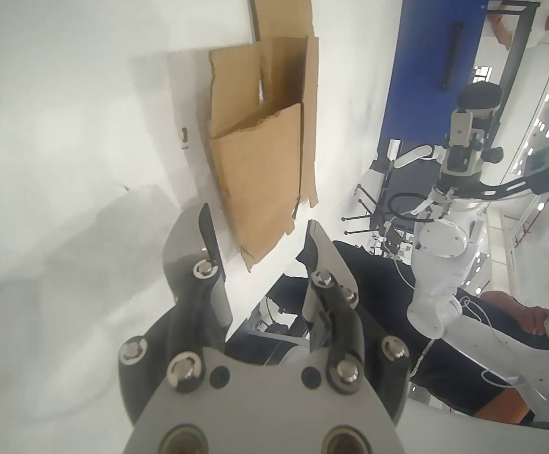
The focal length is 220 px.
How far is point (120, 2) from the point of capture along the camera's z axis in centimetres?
7.7

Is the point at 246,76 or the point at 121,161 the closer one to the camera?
the point at 121,161

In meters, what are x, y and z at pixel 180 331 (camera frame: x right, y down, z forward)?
(-0.031, 0.034, 0.069)

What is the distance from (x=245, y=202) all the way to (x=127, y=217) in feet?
0.228

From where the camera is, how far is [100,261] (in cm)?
10.3

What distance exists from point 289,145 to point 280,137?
0.015m

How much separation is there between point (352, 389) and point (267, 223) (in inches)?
5.44

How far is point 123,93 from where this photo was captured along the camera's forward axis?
3.55 inches

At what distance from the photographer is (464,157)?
0.294m

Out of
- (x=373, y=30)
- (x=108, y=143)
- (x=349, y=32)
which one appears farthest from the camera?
(x=373, y=30)

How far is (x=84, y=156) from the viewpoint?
3.37 inches

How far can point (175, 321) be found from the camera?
7.2cm

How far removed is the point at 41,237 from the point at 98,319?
0.175 ft

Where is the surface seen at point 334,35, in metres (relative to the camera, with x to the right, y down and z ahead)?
(0.064, -0.202, 0.219)

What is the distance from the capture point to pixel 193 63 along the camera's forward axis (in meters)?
0.112

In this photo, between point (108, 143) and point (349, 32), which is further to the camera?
point (349, 32)

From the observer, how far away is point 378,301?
783mm
